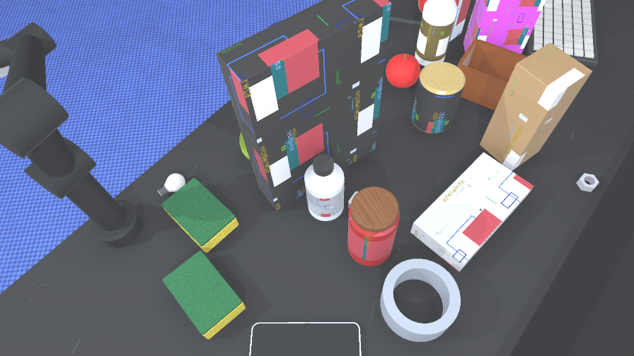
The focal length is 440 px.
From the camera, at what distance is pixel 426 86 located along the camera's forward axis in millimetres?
715

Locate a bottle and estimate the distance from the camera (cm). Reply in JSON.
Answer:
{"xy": [325, 188], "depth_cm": 63.7}

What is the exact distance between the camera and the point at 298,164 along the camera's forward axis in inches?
26.26

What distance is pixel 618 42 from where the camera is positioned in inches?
35.22

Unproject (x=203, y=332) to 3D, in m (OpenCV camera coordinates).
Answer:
(-0.155, 0.210, 0.599)

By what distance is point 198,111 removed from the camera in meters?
2.033

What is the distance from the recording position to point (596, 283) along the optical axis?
2.519 ft

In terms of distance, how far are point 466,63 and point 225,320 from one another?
627 millimetres

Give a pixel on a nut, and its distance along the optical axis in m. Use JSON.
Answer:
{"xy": [589, 179], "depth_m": 0.727}

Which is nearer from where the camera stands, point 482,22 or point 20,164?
point 482,22

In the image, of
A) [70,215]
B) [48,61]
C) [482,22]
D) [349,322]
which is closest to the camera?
[349,322]

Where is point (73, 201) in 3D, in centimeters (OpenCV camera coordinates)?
(-33.5, 3.3, 60.6)

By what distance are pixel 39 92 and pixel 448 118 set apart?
1.972 feet

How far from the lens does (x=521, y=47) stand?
84.0 centimetres

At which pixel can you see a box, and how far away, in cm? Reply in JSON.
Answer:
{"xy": [308, 90], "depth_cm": 55.2}

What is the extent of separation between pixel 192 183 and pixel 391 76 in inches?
16.16

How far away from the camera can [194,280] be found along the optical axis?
0.638m

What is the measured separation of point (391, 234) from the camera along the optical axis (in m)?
0.587

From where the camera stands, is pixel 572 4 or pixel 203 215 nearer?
pixel 203 215

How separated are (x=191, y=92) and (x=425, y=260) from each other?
68.36 inches
